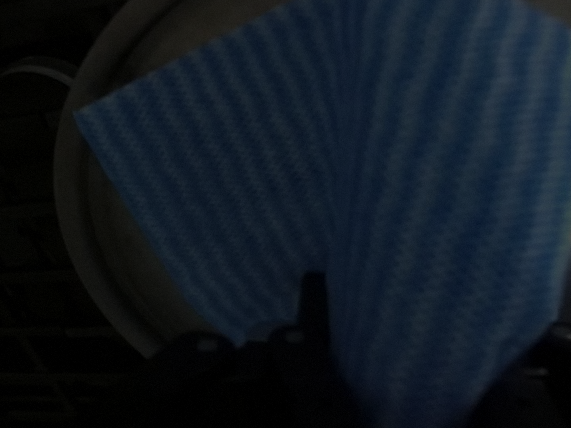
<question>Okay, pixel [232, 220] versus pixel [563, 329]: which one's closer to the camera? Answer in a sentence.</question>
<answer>Pixel [563, 329] sits closer.</answer>
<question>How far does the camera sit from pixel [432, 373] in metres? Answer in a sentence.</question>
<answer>It's about 0.113 metres away.</answer>
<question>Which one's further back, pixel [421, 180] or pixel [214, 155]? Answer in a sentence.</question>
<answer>It's pixel [214, 155].</answer>
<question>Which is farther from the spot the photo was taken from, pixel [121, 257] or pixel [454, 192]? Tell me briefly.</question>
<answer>Pixel [121, 257], by depth.</answer>
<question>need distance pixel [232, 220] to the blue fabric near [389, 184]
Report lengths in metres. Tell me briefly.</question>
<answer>Around 0.054 metres.</answer>
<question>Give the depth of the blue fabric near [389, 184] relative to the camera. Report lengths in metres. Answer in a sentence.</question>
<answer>It's roughly 0.124 metres from the lens.</answer>
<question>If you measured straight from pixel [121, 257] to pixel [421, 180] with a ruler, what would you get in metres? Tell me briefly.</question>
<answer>About 0.114 metres, straight-line.</answer>
